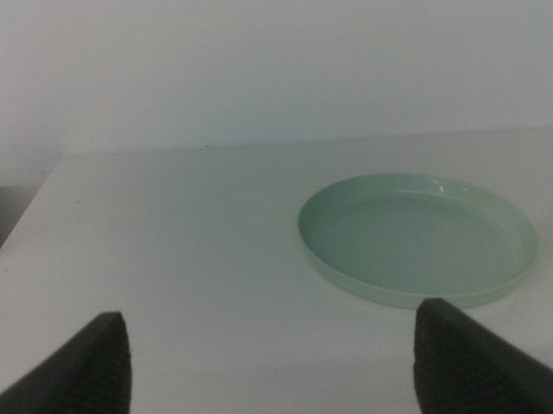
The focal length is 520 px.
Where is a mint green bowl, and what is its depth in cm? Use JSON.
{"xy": [414, 237], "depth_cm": 43.6}
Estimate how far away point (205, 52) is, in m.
0.575
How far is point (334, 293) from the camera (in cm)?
38.1
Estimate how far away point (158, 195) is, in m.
0.531
